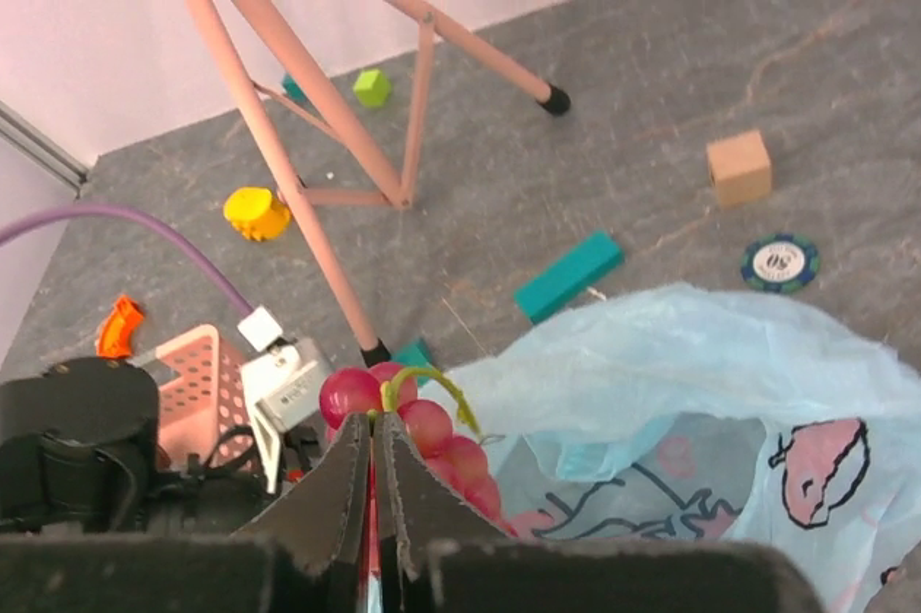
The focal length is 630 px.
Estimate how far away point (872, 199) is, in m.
0.363
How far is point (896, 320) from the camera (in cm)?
33.0
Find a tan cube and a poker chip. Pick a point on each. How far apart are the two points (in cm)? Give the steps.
Tan cube: at (740, 174), depth ≈ 38.1 cm
Poker chip: at (780, 269), depth ≈ 36.9 cm
Offset across the image ≈ 6.2 cm
Depth offset = 38.1 - 36.9 = 1.2 cm
Total distance = √(offset across the image² + depth offset²) = √(6.2² + 1.2²) = 6.3 cm
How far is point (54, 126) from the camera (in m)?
0.883
